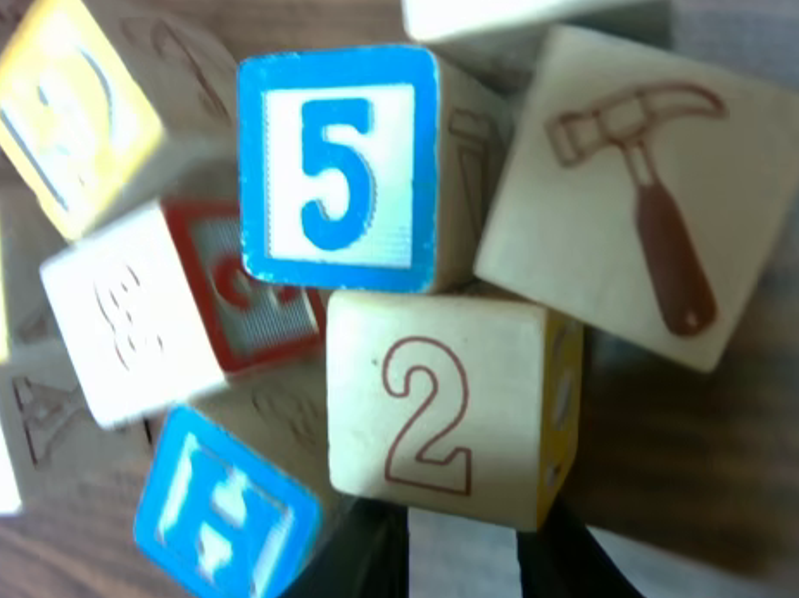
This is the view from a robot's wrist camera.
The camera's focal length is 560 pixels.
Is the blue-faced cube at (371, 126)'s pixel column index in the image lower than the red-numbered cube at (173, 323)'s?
no
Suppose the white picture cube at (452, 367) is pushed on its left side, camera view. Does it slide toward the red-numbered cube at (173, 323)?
no
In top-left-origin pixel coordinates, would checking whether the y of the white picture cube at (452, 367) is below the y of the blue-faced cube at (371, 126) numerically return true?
no
